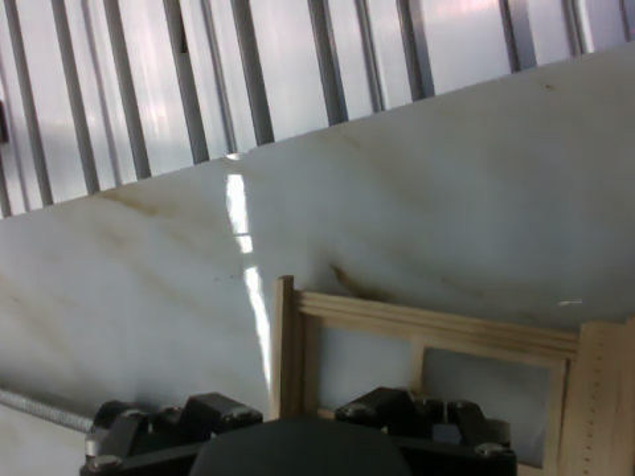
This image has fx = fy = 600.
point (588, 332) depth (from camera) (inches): 8.3
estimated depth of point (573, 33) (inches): 8.7
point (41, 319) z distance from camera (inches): 14.7
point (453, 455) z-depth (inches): 5.0
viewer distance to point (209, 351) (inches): 12.3
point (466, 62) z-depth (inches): 9.4
